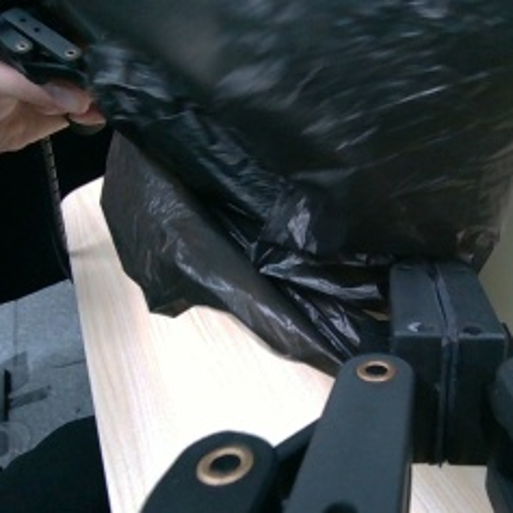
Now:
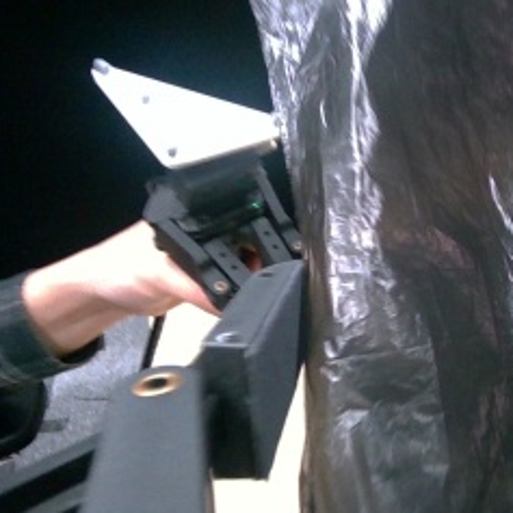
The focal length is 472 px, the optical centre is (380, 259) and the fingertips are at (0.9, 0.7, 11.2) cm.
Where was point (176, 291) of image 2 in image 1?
[0, 85]
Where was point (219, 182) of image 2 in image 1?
out of view
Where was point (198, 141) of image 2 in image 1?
out of view
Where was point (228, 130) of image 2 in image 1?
out of view
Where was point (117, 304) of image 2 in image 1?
out of view
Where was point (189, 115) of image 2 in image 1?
out of view
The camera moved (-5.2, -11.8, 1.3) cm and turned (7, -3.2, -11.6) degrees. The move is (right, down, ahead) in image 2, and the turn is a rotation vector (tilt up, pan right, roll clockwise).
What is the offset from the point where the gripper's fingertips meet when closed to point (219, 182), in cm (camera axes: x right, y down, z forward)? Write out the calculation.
In image 1: out of view, so can't triangulate
Depth by eye ≈ 25.9 cm
Right of the camera = (x − centre x) × depth / focal length = (219 − 380) × 25.9 / 472 = -8.8 cm
Down from the camera = (y − centre y) × depth / focal length = (182 − 259) × 25.9 / 472 = -4.2 cm
Offset = (right, down, depth) − fingertips = (-8.8, -4.2, 25.9) − (0.9, 0.7, 11.2) = (-9.7, -4.9, 14.7) cm
Between the fingers? no
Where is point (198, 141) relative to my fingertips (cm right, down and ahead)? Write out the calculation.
In image 1: out of view, so can't triangulate
Depth by eye ≈ 23.4 cm
Right of the camera = (x − centre x) × depth / focal length = (198 − 380) × 23.4 / 472 = -9.0 cm
Down from the camera = (y − centre y) × depth / focal length = (141 − 259) × 23.4 / 472 = -5.8 cm
Offset = (right, down, depth) − fingertips = (-9.0, -5.8, 23.4) − (0.9, 0.7, 11.2) = (-9.9, -6.5, 12.2) cm
Between the fingers? no
